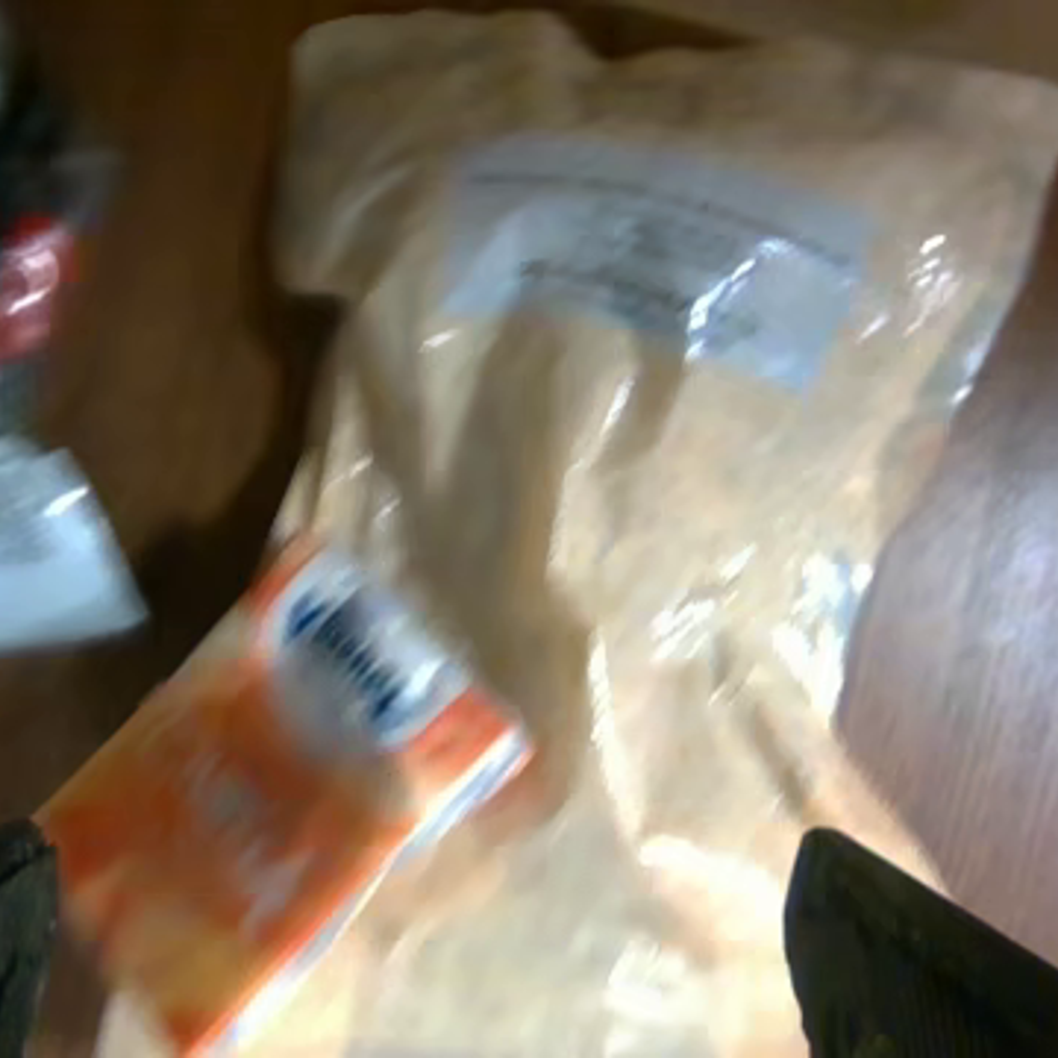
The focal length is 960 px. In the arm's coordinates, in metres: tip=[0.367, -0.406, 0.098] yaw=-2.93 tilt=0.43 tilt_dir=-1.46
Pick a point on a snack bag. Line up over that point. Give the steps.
Snack bag: at (292, 768)
Spot straight below the gripper: (402, 751)
Offset right in the picture ≈ -0.017 m
Offset up in the picture ≈ -0.003 m
Picture right, in the arm's axes = (cos(yaw), sin(yaw)) = (cos(-2.93), sin(-2.93)) = (-0.978, -0.210)
Picture up, in the arm's axes = (-sin(yaw), cos(yaw)) = (0.210, -0.978)
Move = offset right * picture right + offset up * picture up = -0.017 * (-0.978, -0.210) + (-0.003) * (0.210, -0.978) = (0.016, 0.007) m
Goal = tip + move = (0.367, -0.406) + (0.016, 0.007) = (0.383, -0.399) m
Distance to move = sqrt(0.016^2 + 0.007^2) = 0.017 m
Lined up already (within 0.02 m)? 0.017 < 0.02, so yes
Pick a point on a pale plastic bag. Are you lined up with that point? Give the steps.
Pale plastic bag: at (665, 254)
Spot straight below the gripper: (402, 751)
Offset right in the picture ≈ 0.046 m
Offset up in the picture ≈ 0.083 m
Picture right, in the arm's axes = (cos(yaw), sin(yaw)) = (cos(-2.93), sin(-2.93)) = (-0.978, -0.210)
Picture up, in the arm's axes = (-sin(yaw), cos(yaw)) = (0.210, -0.978)
Move = offset right * picture right + offset up * picture up = 0.046 * (-0.978, -0.210) + 0.083 * (0.210, -0.978) = (-0.028, -0.091) m
Goal = tip + move = (0.367, -0.406) + (-0.028, -0.091) = (0.339, -0.497) m
Distance to move = sqrt((-0.028)^2 + (-0.091)^2) = 0.095 m
Lined up (within 0.02 m)? 0.095 >= 0.02, so no
